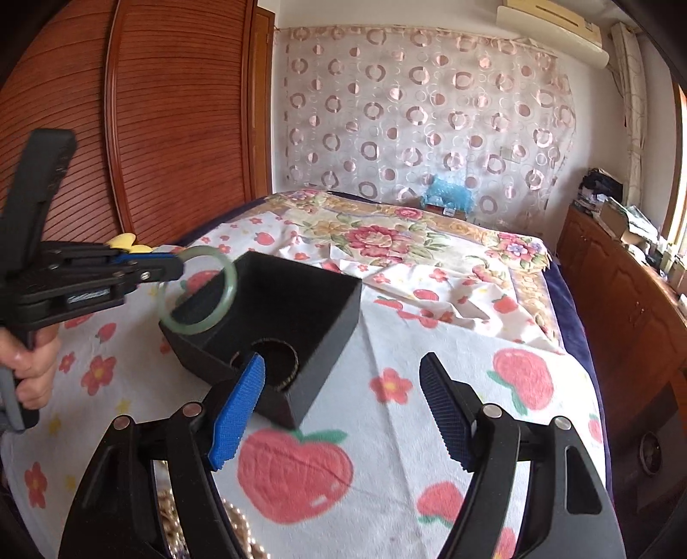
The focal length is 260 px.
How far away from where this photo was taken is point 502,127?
132.2 centimetres

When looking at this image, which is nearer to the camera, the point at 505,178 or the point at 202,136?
the point at 202,136

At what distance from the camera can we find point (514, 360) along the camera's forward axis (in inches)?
8.76

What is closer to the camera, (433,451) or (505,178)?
(433,451)

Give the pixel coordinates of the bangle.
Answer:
(230,286)

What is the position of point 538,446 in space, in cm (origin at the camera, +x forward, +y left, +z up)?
(5.2, -5.8, -4.6)

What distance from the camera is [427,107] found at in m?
1.47

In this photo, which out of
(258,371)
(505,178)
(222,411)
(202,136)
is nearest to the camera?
(222,411)

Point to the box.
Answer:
[331, 323]

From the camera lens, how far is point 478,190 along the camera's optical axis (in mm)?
1662

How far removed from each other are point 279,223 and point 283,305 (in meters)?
0.86

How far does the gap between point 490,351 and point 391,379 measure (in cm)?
11.2

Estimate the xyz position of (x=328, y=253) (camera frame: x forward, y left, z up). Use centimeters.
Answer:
(91.7, 4.8, 12.8)

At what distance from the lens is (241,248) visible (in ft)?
2.80

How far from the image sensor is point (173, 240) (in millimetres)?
901

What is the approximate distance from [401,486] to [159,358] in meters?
0.24

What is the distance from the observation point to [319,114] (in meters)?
1.75

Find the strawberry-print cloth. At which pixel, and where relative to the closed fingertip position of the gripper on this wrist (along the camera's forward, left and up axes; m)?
[387, 452], offset (0.031, -0.030, -0.078)

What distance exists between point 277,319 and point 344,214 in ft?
3.48

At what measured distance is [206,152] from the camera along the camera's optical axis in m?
0.91
